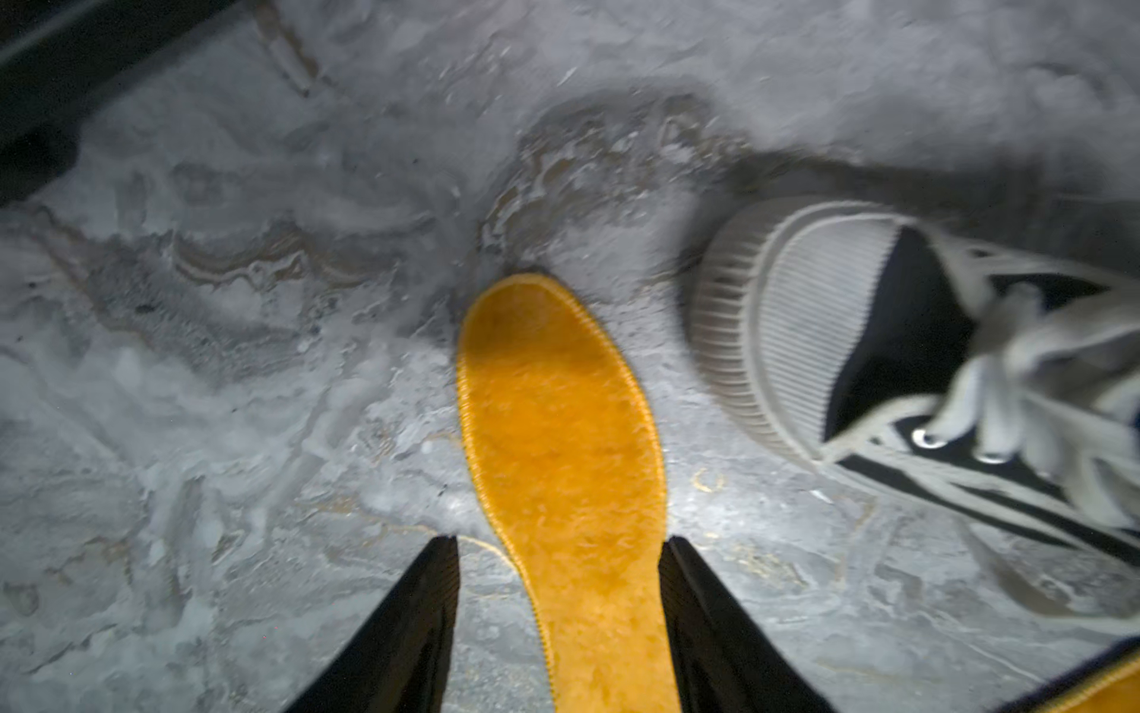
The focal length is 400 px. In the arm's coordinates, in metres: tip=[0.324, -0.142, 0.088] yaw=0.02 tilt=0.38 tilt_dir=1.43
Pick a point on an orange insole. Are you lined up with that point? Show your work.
Orange insole: pixel (560, 434)
Where the gripper would land: (550, 452)
Gap right in the image ≈ 0.003 m
Gap up in the image ≈ 0.007 m
Image right, in the arm's axes = (cos(yaw), sin(yaw)) = (cos(0.02), sin(0.02)) = (1.000, 0.020)
Image up, in the arm's axes = (-sin(yaw), cos(yaw)) = (-0.020, 1.000)
Move = gap right · image right + gap up · image up = 0.003 · (1.000, 0.020) + 0.007 · (-0.020, 1.000) = (0.003, 0.007) m
Goal = tip + move = (0.324, -0.142) + (0.003, 0.007) = (0.327, -0.135) m
Length of the move = √(0.003² + 0.007²) = 0.008 m
Lined up (within 0.02 m)? 0.008 < 0.02, so yes
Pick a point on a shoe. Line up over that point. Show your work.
Shoe: pixel (912, 355)
Where the gripper would land: (550, 452)
Gap right in the image ≈ 0.114 m
Gap up in the image ≈ 0.042 m
Image right, in the arm's axes = (cos(yaw), sin(yaw)) = (cos(0.02), sin(0.02)) = (1.000, 0.020)
Image up, in the arm's axes = (-sin(yaw), cos(yaw)) = (-0.020, 1.000)
Move = gap right · image right + gap up · image up = 0.114 · (1.000, 0.020) + 0.042 · (-0.020, 1.000) = (0.113, 0.044) m
Goal = tip + move = (0.324, -0.142) + (0.113, 0.044) = (0.437, -0.098) m
Length of the move = √(0.113² + 0.044²) = 0.121 m
Already lined up (within 0.02 m)? 0.121 ≥ 0.02, so no
